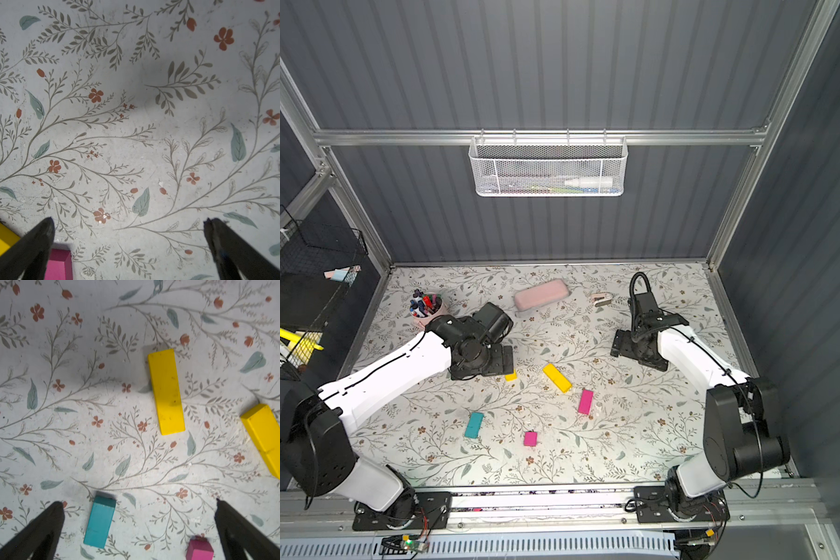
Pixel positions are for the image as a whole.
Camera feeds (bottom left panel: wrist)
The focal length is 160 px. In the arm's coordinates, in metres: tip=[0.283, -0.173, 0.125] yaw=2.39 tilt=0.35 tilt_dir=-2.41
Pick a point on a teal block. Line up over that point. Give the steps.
Teal block: at (99, 522)
Spot straight below the gripper: (135, 450)
Offset right in the picture ~ -0.047 m
Offset up in the picture ~ -0.085 m
Picture right, in the arm's axes = (cos(yaw), sin(yaw)) = (cos(2.39), sin(2.39)) = (-0.731, 0.683)
Picture up, in the arm's axes = (-sin(yaw), cos(yaw)) = (-0.683, -0.731)
Move = offset right * picture right + offset up * picture up = -0.047 * (-0.731, 0.683) + (-0.085) * (-0.683, -0.731) = (0.092, 0.030) m
Target = tip + move = (0.283, -0.173) + (0.092, 0.030) = (0.375, -0.143) m
Distance to move = sqrt(0.092**2 + 0.030**2) = 0.097 m
Lined up to begin with (within 0.02 m)? 0.097 >= 0.02, so no
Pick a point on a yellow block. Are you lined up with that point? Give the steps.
Yellow block: at (166, 391)
Spot straight below the gripper: (135, 450)
Offset right in the picture ~ 0.036 m
Offset up in the picture ~ 0.070 m
Picture right, in the arm's axes = (cos(yaw), sin(yaw)) = (cos(2.39), sin(2.39)) = (-0.731, 0.683)
Picture up, in the arm's axes = (-sin(yaw), cos(yaw)) = (-0.683, -0.731)
Move = offset right * picture right + offset up * picture up = 0.036 * (-0.731, 0.683) + 0.070 * (-0.683, -0.731) = (-0.074, -0.027) m
Target = tip + move = (0.283, -0.173) + (-0.074, -0.027) = (0.209, -0.200) m
Distance to move = sqrt((-0.074)**2 + (-0.027)**2) = 0.079 m
Lined up (within 0.02 m)? 0.079 >= 0.02, so no
